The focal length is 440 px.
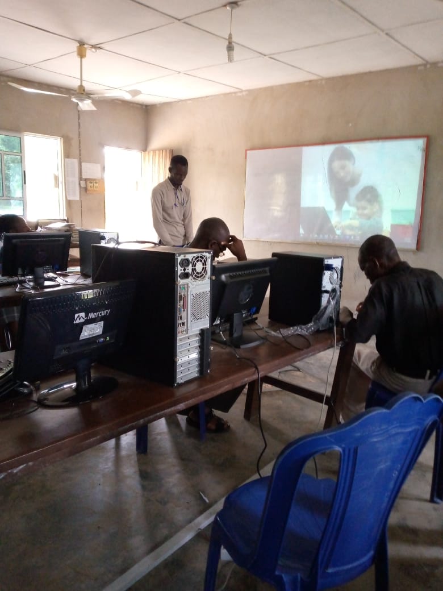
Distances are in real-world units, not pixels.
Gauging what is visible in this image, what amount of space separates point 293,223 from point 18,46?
123 inches

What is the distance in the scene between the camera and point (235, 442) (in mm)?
2488

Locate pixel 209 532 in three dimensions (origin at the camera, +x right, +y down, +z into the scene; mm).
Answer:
(-50, 969, 1795)

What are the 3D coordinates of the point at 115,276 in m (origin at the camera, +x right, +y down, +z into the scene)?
(-0.37, -0.07, 1.54)

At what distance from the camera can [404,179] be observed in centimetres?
411

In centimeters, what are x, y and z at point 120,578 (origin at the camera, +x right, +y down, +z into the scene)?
(-35, 98, 153)

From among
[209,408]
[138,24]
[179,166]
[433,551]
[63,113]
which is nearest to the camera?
[433,551]

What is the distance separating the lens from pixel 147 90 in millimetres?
5266

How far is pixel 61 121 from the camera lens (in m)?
5.31

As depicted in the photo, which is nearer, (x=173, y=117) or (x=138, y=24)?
(x=138, y=24)

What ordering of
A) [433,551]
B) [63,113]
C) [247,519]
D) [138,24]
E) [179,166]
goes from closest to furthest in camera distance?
[247,519], [433,551], [138,24], [179,166], [63,113]

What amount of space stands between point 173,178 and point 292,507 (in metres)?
3.60

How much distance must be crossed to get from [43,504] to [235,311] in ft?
3.96

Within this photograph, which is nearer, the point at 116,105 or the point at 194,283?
the point at 194,283

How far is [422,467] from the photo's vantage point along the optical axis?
232 cm

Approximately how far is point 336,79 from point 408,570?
169 inches

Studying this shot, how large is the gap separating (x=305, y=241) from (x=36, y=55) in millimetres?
3192

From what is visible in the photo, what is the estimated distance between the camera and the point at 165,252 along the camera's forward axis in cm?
136

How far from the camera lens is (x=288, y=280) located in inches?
89.0

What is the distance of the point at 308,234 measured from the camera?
4793 millimetres

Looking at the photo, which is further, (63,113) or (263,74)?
(63,113)

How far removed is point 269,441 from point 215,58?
338cm

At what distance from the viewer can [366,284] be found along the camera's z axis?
172 inches
